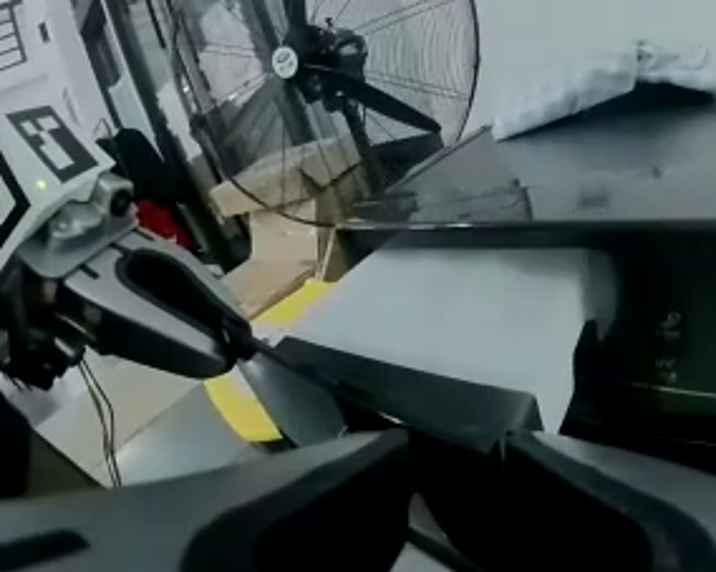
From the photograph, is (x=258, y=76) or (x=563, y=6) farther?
(x=258, y=76)

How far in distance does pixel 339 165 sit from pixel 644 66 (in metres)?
1.167

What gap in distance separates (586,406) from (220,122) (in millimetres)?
2438

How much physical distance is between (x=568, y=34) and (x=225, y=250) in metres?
2.918

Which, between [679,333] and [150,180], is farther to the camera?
[150,180]

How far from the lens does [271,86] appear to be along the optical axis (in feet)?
2.641

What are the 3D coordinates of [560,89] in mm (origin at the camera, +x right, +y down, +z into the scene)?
(182, -185, 290)

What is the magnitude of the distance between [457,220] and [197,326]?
164mm

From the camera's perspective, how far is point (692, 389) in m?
0.141

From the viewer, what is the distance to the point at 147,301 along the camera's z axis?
8.67 inches

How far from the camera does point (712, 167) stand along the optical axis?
0.134 meters

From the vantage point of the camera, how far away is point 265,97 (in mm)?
827

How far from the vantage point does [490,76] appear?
31.93 inches

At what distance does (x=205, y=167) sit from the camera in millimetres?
2618

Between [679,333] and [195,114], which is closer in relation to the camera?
[679,333]

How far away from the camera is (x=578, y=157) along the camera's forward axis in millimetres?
223

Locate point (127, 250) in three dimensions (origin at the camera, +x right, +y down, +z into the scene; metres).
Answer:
(-0.154, -0.021, 0.247)

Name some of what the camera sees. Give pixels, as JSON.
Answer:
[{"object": "drawer", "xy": [439, 301]}]
